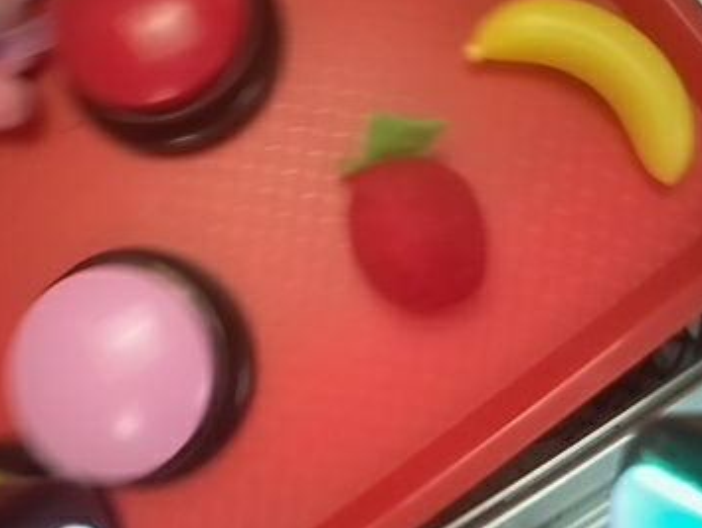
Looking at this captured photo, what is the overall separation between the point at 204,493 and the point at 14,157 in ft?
0.546

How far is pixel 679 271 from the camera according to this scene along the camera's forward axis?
0.795ft

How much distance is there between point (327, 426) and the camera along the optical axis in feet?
0.842

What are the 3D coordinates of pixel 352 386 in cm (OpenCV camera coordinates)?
(0.1, 4.8, 25.7)

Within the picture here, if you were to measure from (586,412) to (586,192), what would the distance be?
8.6cm

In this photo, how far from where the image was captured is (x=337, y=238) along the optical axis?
26.5 cm

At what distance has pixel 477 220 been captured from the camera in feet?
0.830

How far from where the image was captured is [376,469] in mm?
253

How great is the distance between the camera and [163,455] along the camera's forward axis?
0.760 ft

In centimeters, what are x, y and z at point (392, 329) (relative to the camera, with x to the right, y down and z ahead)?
(1.6, 2.6, 25.9)

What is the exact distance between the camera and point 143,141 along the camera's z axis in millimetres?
269

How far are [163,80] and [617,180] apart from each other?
181mm

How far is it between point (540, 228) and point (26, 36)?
22.8cm

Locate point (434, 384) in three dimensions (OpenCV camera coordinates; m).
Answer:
(0.032, 0.047, 0.254)

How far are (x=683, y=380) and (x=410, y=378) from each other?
102 mm

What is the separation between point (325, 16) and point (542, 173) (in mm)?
112

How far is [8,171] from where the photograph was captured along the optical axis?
283 mm

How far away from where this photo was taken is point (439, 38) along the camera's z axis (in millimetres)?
271
